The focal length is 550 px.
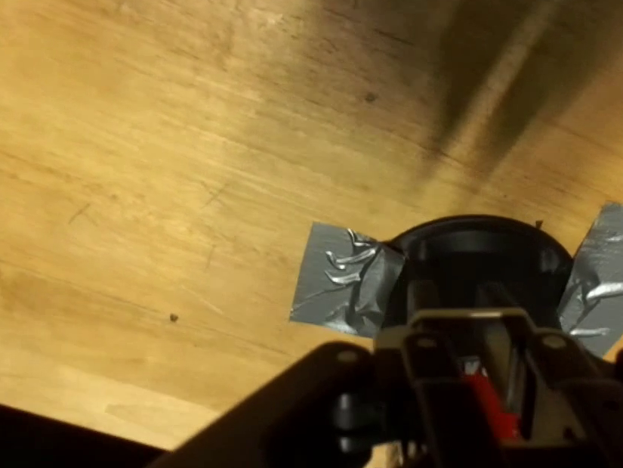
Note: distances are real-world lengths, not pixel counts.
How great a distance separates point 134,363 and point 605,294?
0.265 meters

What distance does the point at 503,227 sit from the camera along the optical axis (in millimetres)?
233

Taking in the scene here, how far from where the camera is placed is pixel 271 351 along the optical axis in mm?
316

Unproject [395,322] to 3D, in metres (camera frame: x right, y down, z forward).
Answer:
(0.039, 0.041, 0.255)

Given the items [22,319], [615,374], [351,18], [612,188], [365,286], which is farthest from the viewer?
[22,319]

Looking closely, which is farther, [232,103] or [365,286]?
[365,286]

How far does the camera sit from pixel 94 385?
0.363 metres

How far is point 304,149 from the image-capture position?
22.6 centimetres

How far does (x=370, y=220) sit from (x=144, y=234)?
108 millimetres

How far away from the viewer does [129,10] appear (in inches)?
7.91

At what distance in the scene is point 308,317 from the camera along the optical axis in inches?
11.52

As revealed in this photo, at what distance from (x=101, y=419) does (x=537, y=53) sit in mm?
355

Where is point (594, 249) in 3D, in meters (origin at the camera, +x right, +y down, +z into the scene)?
(0.125, 0.007, 0.236)

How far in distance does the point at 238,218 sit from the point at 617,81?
163 mm

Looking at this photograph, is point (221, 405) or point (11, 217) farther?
point (221, 405)

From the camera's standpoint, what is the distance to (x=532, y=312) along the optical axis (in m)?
0.221

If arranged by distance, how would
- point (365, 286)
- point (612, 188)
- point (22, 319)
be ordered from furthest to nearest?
point (22, 319) > point (365, 286) > point (612, 188)

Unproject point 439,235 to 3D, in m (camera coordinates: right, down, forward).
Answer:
(0.056, 0.001, 0.238)

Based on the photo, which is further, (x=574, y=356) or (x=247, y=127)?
(x=247, y=127)

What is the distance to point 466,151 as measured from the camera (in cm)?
21.5

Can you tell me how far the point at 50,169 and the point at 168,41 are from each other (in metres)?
0.088

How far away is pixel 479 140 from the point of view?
0.212 meters

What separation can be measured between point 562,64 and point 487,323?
100 millimetres
